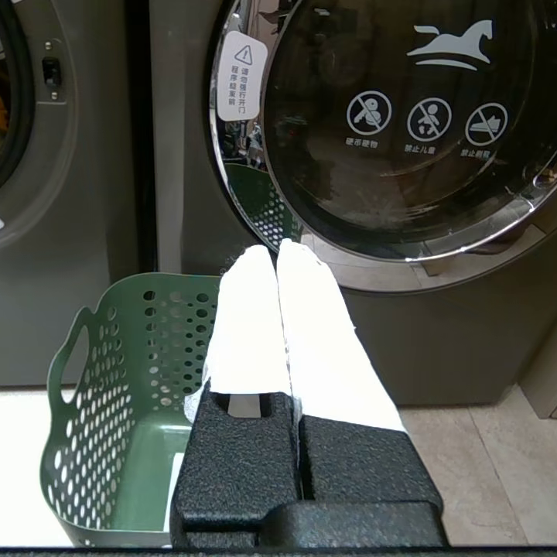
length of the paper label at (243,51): 93 millimetres
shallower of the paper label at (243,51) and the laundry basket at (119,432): the paper label
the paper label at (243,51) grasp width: 50 millimetres
